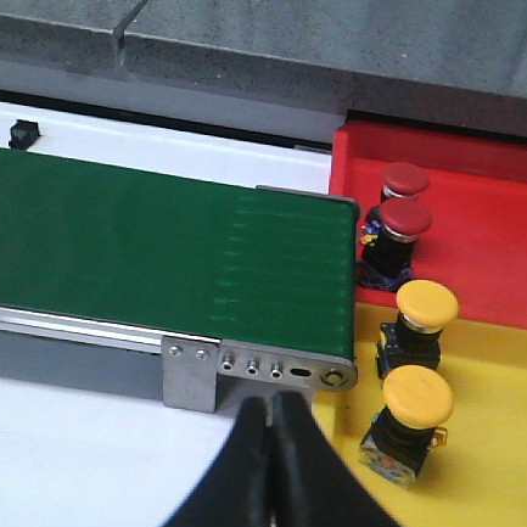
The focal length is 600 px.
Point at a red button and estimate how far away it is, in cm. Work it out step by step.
Pixel: (403, 177)
Opposite edges: (383, 171), (427, 186)
Size in pixels = sqrt((427 - 383)^2 + (186 - 171)^2) = 46 px
Real size ≈ 3.5 cm
Depth = focal length * real size / size in pixels = 600 * 3.5 / 46 = 45.7 cm
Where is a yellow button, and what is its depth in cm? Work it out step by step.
Pixel: (416, 396)
Opposite edges: (383, 397), (452, 397)
Size in pixels = 452 - 383 = 69 px
Real size ≈ 3.6 cm
Depth = focal length * real size / size in pixels = 600 * 3.6 / 69 = 31.3 cm
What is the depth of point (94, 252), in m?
0.382
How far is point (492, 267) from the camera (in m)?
0.510
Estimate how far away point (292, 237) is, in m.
0.410
